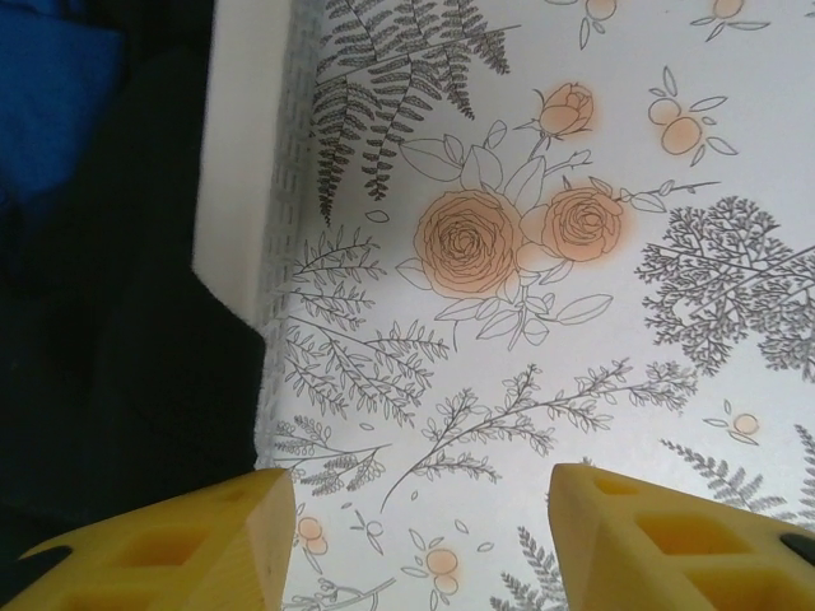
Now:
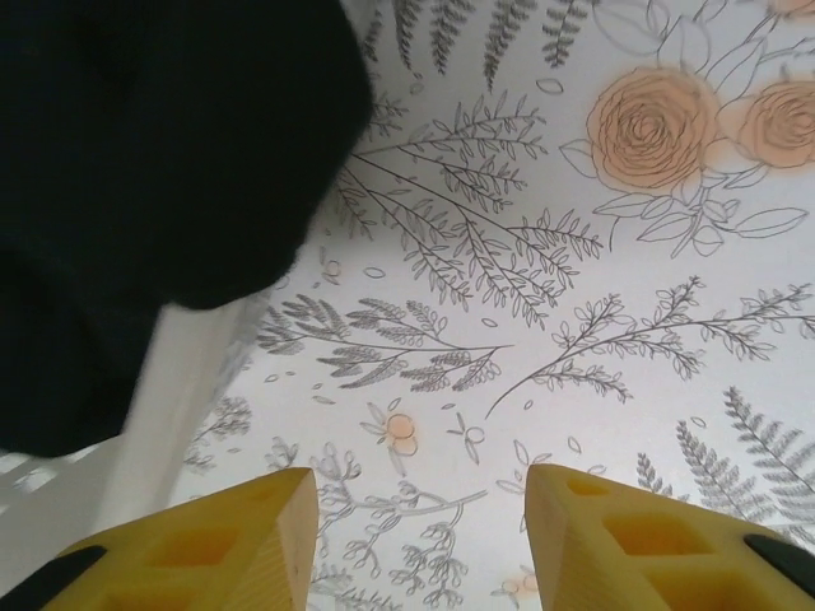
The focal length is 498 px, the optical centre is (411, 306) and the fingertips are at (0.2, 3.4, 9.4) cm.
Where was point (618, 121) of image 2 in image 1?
[439, 239]
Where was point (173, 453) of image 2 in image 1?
out of view
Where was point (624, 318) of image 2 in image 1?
[480, 408]
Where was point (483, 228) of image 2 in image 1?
[345, 345]
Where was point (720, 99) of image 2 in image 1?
[519, 210]
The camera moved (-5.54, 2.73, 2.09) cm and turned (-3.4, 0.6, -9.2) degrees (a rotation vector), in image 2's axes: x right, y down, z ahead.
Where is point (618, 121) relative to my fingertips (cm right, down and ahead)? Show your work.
Same point in image 1: (439, 239)
Lens distortion: small
Corrected for the turn = (439, 239) rotated by (3.4, -0.6, 9.2) degrees = (447, 214)
Shift in x = 447 − 618 = -171 px
Pixels from centre = 447 − 411 = 36 px
Depth = (focal length × move right − pixels from centre × move ahead) / shift = (498 × (-5.54) − 36 × 2.09) / (-171) = (-2758.92 − 75.24) / (-171) = -2834.16 / (-171) = 16.6 cm
Right of the camera = (x − centre x) × depth / focal length = (618 − 411) × 16.6 / 498 = 6.9 cm
Down from the camera = (y − centre y) × depth / focal length = (121 − 306) × 16.6 / 498 = -6.2 cm
From the fingertips = (right, down, depth) − fingertips = (6.9, -6.2, 16.6) − (0.2, 3.4, 9.4) = (6.7, -9.6, 7.2) cm
Between the fingers? no
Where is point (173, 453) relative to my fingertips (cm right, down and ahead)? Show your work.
Same point in image 1: out of view, so can't triangulate
Depth ≈ 9.8 cm
Right of the camera = (x − centre x) × depth / focal length = (173 − 411) × 9.8 / 498 = -4.7 cm
Down from the camera = (y − centre y) × depth / focal length = (453 − 306) × 9.8 / 498 = 2.9 cm
From the fingertips = (right, down, depth) − fingertips = (-4.7, 2.9, 9.8) − (0.2, 3.4, 9.4) = (-4.9, -0.5, 0.4) cm
Between the fingers? maybe
